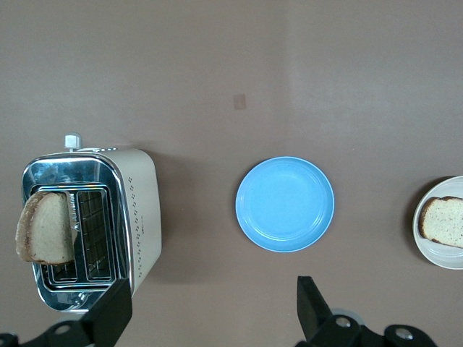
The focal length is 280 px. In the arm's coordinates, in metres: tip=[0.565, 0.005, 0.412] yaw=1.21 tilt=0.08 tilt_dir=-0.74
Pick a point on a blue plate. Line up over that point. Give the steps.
Blue plate: pixel (285, 196)
Spot straight below the gripper: (234, 174)
Gap right in the image ≈ 0.104 m
Gap up in the image ≈ -0.046 m
Image right, in the arm's axes = (cos(yaw), sin(yaw)) = (cos(1.21), sin(1.21)) = (0.353, 0.936)
Image up, in the arm's axes = (-sin(yaw), cos(yaw)) = (-0.936, 0.353)
Move = gap right × image right + gap up × image up = 0.104 × (0.353, 0.936) + (-0.046) × (-0.936, 0.353) = (0.080, 0.081) m
New position = tip + move = (0.565, 0.005) + (0.080, 0.081) = (0.645, 0.086) m
Distance to move = √(0.080² + 0.081²) = 0.114 m
Lined up before the move (within 0.02 m)? 0.114 ≥ 0.02, so no
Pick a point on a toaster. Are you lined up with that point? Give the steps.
Toaster: pixel (108, 183)
Spot straight below the gripper: (234, 174)
Gap right in the image ≈ -0.176 m
Gap up in the image ≈ 0.017 m, ignoring height (the point only appears below the landing spot because of the viewpoint)
Image right, in the arm's axes = (cos(yaw), sin(yaw)) = (cos(1.21), sin(1.21)) = (0.353, 0.936)
Image up, in the arm's axes = (-sin(yaw), cos(yaw)) = (-0.936, 0.353)
Move = gap right × image right + gap up × image up = -0.176 × (0.353, 0.936) + 0.017 × (-0.936, 0.353) = (-0.078, -0.159) m
New position = tip + move = (0.565, 0.005) + (-0.078, -0.159) = (0.487, -0.154) m
Distance to move = √((-0.078)² + (-0.159)²) = 0.177 m
Lined up (within 0.02 m)? 0.177 ≥ 0.02, so no
